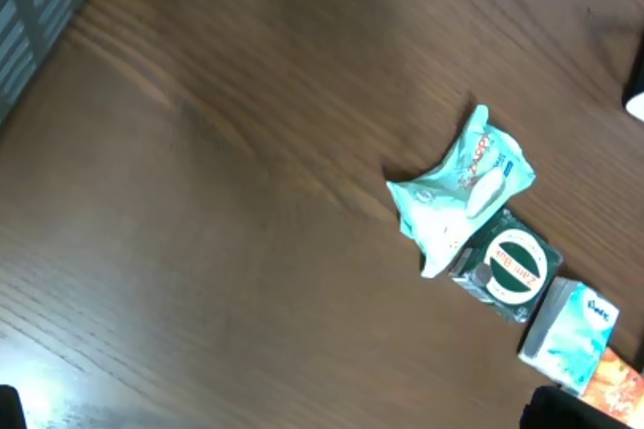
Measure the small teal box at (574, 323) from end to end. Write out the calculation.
Real size ≈ 7.6 cm
Edges: (548, 375), (593, 287)
Size in the image = √((593 − 548)² + (375 − 287)²) = 99 px
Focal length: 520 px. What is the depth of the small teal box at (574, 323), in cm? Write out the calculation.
Distance from the camera = focal length × real size ÷ size in the image = 520 × 7.6 ÷ 99 = 39.9 cm
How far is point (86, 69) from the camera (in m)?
0.336
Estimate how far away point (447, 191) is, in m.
0.367
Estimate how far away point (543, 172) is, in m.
0.420
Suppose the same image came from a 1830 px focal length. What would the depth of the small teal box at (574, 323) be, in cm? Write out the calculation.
Distance from the camera = focal length × real size ÷ size in the image = 1830 × 7.6 ÷ 99 = 140.5 cm
